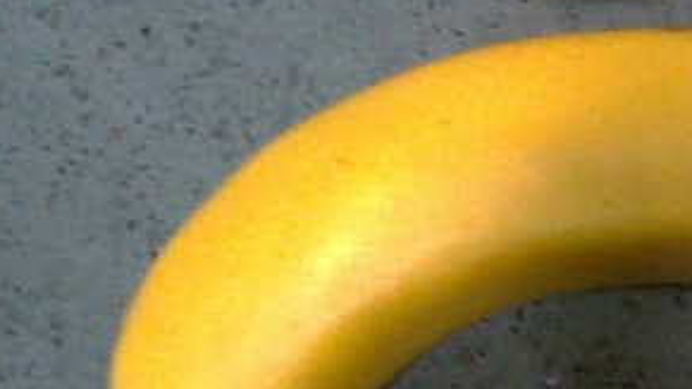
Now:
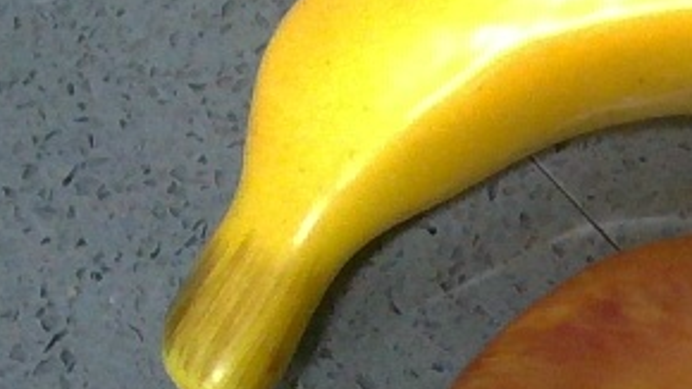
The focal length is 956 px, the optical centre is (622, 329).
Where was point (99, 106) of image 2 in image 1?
out of view
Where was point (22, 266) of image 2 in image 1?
out of view
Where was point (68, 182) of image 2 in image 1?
out of view
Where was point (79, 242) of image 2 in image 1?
out of view
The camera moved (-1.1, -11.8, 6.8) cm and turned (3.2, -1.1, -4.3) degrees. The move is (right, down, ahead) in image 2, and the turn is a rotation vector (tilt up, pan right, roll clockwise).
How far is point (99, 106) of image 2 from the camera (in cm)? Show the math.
Match in image 1: out of view, so can't triangulate
Estimated depth: about 16.1 cm
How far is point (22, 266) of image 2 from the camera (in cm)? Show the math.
Match in image 1: out of view, so can't triangulate
Estimated depth: about 15.1 cm
